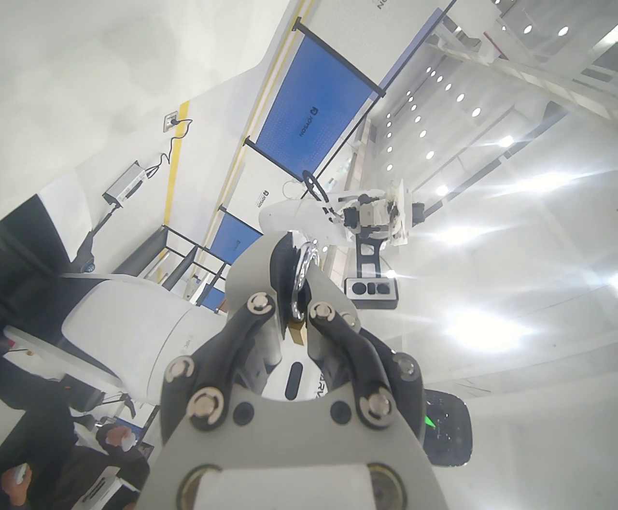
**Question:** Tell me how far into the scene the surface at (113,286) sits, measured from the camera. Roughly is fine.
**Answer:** 48 cm

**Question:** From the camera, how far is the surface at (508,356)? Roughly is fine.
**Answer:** 303 cm

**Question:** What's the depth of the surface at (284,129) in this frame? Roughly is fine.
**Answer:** 309 cm

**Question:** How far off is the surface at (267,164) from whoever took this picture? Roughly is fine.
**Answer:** 353 cm

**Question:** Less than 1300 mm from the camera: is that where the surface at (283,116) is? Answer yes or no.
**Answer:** no

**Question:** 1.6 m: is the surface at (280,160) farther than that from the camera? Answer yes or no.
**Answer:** yes

